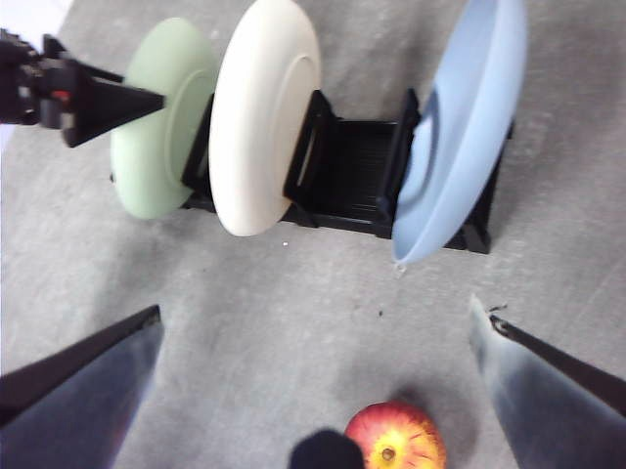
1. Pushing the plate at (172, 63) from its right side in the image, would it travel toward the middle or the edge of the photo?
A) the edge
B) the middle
A) the edge
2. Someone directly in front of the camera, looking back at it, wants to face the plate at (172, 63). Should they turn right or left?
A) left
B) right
B) right
